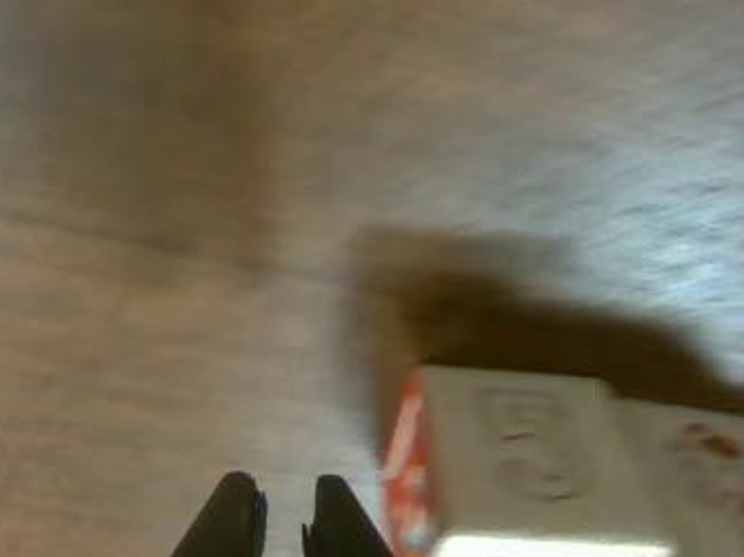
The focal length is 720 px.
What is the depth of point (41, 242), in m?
0.10
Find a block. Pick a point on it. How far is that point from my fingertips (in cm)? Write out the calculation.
Where the fingertips would meet: at (278, 510), depth ~ 9.5 cm
Block: at (531, 538), depth ~ 8.8 cm
Ahead = object depth - fingertip depth = 8.8 - 9.5 = -0.7 cm
Right of the fingertips ~ 3.1 cm
Down from the fingertips ~ 0.1 cm
Total distance = sqrt(ahead**2 + right**2 + down**2) = sqrt((-0.7)**2 + 3.1**2 + 0.1**2) = 3.2 cm
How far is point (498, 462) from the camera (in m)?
0.10
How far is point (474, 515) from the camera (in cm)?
8.9
